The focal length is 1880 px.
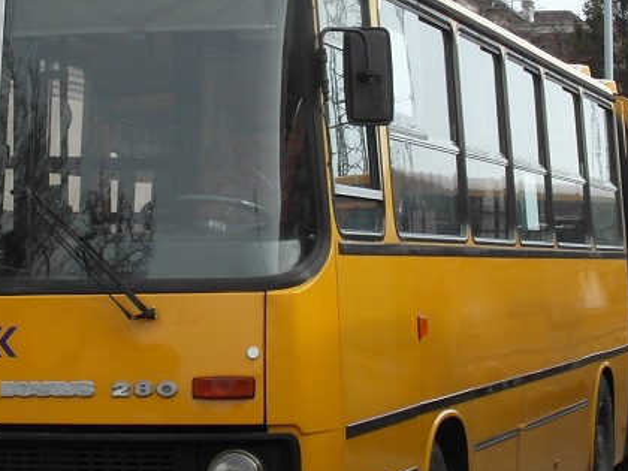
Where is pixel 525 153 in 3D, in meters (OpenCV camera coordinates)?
(1.19, -0.47, 10.75)

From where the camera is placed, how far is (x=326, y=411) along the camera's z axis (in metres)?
6.59

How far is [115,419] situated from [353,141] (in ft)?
4.81

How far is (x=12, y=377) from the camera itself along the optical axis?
6.59 metres

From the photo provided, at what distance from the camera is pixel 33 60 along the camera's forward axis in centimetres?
682

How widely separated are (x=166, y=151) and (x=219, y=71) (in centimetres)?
36

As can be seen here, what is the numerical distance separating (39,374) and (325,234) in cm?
112

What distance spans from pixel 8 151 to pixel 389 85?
1.39 m

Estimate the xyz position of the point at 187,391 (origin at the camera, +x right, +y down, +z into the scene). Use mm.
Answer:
(-433, 533, 6454)

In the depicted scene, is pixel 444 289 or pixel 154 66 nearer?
pixel 154 66

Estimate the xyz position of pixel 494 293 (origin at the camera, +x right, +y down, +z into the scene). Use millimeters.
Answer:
(896, 290, 9505)

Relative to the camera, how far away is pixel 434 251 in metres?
8.31

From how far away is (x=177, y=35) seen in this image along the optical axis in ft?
22.4

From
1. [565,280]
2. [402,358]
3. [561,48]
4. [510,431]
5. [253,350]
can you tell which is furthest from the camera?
[561,48]

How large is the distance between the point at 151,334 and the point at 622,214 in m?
8.39

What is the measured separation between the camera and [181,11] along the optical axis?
684 cm

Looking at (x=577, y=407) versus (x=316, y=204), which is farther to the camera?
(x=577, y=407)

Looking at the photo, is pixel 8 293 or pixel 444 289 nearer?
pixel 8 293

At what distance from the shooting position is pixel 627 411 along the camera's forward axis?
14.2 m

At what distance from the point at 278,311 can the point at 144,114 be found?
0.90 m

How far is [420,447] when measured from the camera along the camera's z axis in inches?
310

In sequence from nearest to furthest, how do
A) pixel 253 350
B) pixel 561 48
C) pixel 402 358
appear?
pixel 253 350, pixel 402 358, pixel 561 48

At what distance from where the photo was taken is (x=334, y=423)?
6.64m
